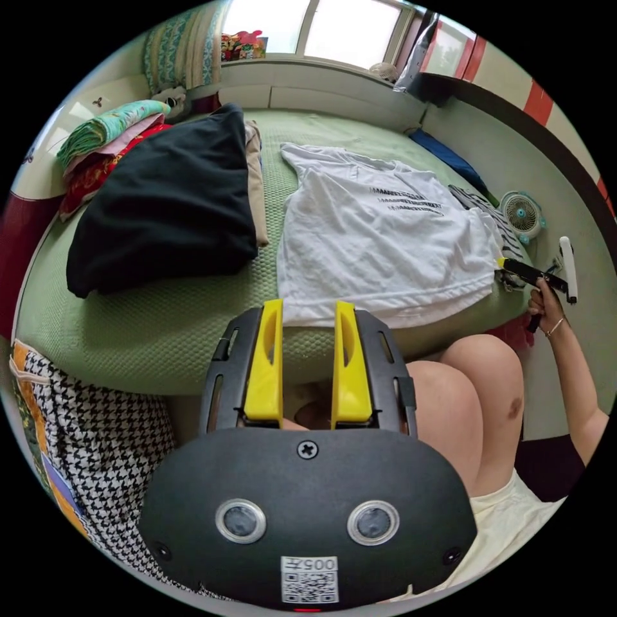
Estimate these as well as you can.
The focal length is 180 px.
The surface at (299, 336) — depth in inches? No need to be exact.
8 inches.
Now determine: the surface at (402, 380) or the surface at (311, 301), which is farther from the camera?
The surface at (311, 301).
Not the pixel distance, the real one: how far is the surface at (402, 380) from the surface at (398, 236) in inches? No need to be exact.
11 inches.
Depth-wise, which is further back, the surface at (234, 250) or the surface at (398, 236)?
The surface at (398, 236).
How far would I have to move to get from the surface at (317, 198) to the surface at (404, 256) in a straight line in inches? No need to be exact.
7 inches.
